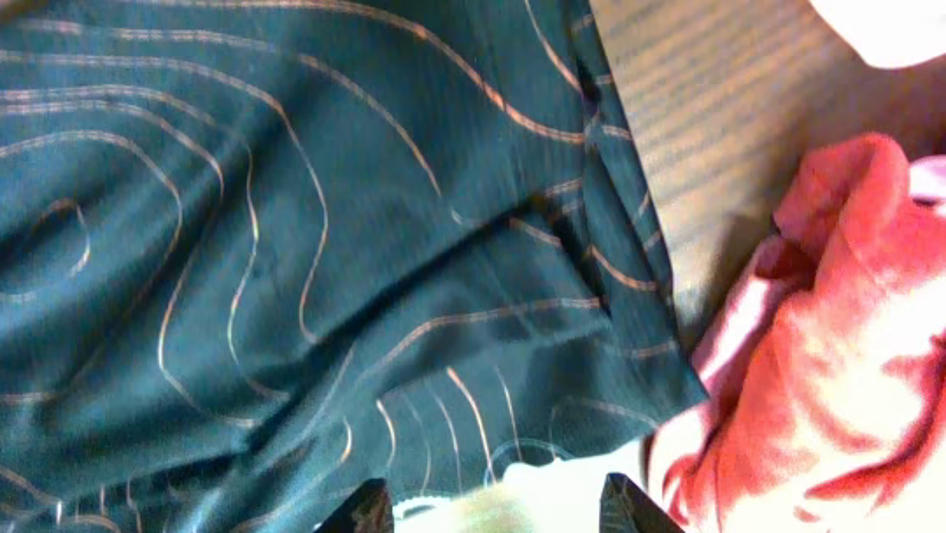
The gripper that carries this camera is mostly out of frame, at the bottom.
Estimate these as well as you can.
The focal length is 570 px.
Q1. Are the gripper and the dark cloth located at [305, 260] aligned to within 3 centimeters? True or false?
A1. False

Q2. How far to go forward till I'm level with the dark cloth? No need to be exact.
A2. Approx. 8 centimeters

